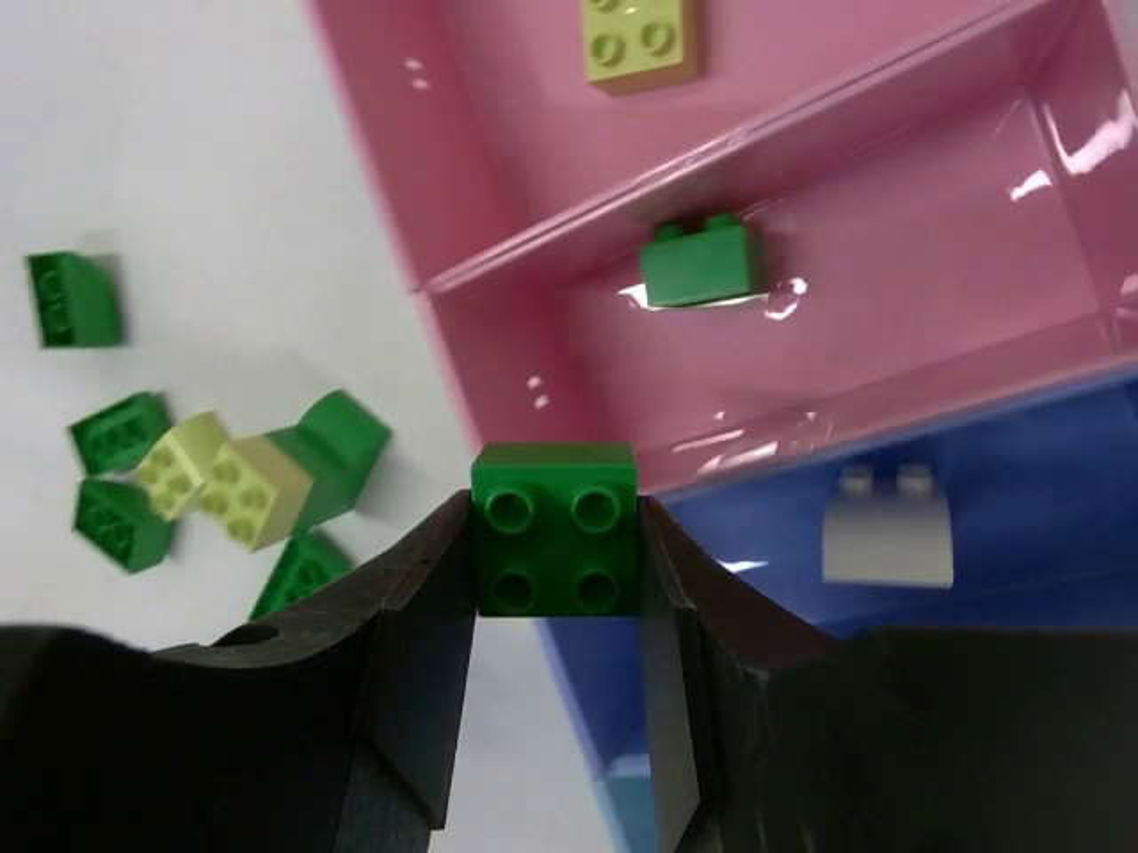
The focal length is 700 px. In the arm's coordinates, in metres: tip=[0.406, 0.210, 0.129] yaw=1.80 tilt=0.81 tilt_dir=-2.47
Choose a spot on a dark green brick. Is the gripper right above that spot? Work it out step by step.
Dark green brick: at (553, 528)
Spot straight below the gripper: (557, 510)
Offset right in the picture ~ 0.009 m
Offset up in the picture ~ 0.002 m
Picture right, in the arm's axes = (cos(yaw), sin(yaw)) = (cos(1.80), sin(1.80)) = (-0.227, 0.974)
Picture up, in the arm's axes = (-sin(yaw), cos(yaw)) = (-0.974, -0.227)
Move = offset right * picture right + offset up * picture up = 0.009 * (-0.227, 0.974) + 0.002 * (-0.974, -0.227) = (-0.004, 0.008) m
Goal = tip + move = (0.406, 0.210) + (-0.004, 0.008) = (0.402, 0.218) m
Distance to move = sqrt((-0.004)**2 + 0.008**2) = 0.009 m
Lined up (within 0.02 m)? 0.009 < 0.02, so yes
